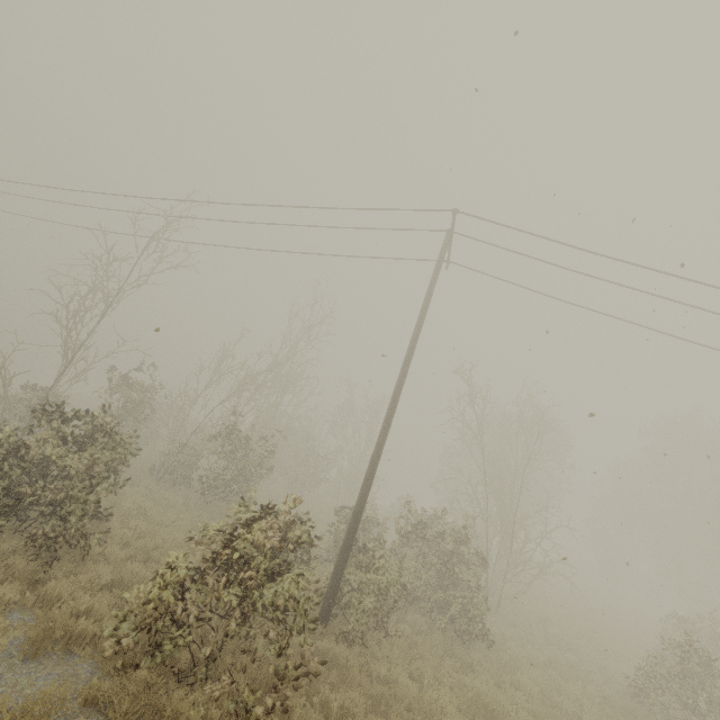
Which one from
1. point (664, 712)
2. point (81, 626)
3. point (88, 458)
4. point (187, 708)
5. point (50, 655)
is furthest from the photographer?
point (664, 712)

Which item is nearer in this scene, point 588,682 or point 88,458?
point 88,458

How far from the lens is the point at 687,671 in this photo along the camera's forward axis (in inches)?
408

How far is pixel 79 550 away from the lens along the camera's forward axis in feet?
27.3

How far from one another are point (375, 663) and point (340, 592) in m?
1.64

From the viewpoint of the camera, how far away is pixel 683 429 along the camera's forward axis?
29922 millimetres

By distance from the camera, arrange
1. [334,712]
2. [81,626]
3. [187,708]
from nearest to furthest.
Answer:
[187,708] < [81,626] < [334,712]

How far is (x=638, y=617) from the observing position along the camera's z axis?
2617 centimetres

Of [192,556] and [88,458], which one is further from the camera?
[192,556]

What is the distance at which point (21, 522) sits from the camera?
9.06 meters

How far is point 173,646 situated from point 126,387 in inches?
601

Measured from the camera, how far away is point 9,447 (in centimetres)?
793

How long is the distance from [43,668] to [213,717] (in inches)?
104

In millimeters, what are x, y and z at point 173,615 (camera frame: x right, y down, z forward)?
(-3139, 4316, 6070)

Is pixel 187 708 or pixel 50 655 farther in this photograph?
pixel 50 655

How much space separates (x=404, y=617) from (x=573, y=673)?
18.0 ft

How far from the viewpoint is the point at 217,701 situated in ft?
18.0

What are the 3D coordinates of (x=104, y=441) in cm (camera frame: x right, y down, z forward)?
(-641, 204, 902)

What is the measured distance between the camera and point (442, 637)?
1084 cm

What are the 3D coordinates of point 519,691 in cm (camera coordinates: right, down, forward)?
(409, 851, 925)

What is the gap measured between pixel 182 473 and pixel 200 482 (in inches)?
141
